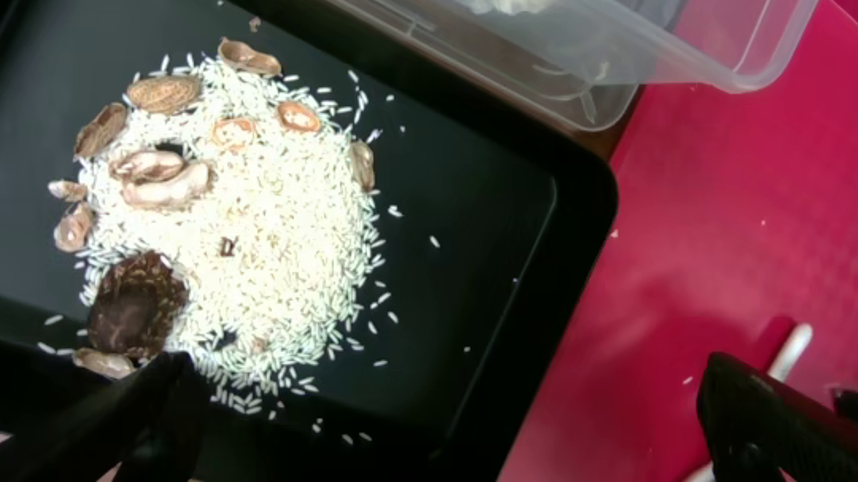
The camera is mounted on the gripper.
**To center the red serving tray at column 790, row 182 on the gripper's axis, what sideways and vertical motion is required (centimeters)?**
The in-plane displacement from the gripper axis to the red serving tray at column 790, row 182 amounts to 20.8 centimeters to the right and 5.8 centimeters down.

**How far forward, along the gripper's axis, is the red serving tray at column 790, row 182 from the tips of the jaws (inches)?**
About 8.6 inches.

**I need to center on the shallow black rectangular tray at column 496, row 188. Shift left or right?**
right

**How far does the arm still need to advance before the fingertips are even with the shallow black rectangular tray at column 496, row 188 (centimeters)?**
Approx. 16.5 centimeters.

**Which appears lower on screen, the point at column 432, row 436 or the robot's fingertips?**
In the image, the point at column 432, row 436 appears lower than the robot's fingertips.

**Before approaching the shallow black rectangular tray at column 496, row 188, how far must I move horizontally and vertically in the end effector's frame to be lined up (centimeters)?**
Go 2.2 centimeters to the right and 3.8 centimeters down.

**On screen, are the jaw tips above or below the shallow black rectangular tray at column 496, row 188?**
In the photo, the jaw tips are below the shallow black rectangular tray at column 496, row 188.

